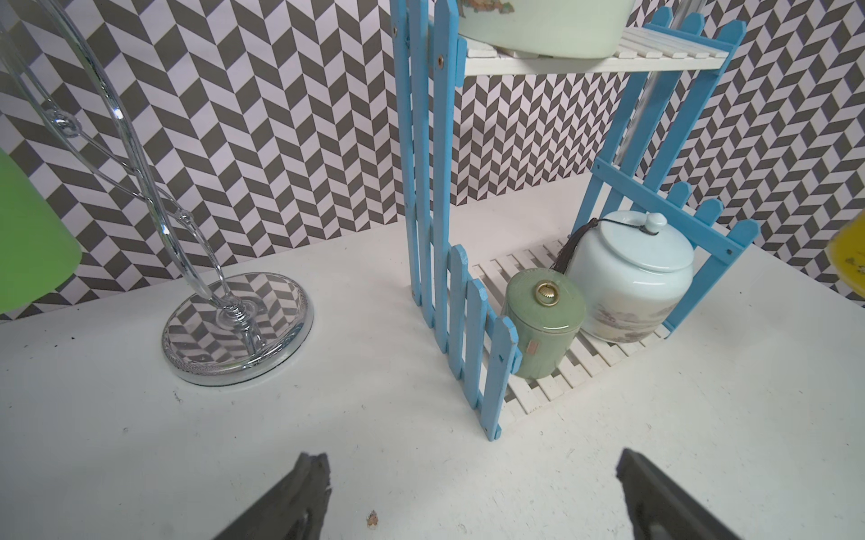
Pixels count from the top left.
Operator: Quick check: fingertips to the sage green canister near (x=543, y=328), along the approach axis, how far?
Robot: 7.1 inches
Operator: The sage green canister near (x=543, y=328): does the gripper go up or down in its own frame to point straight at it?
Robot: Down
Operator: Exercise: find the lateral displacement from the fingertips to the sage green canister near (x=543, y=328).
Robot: Right by 3.2 inches
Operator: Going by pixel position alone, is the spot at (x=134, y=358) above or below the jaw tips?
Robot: Above
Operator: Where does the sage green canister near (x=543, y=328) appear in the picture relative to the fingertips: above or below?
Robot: Above
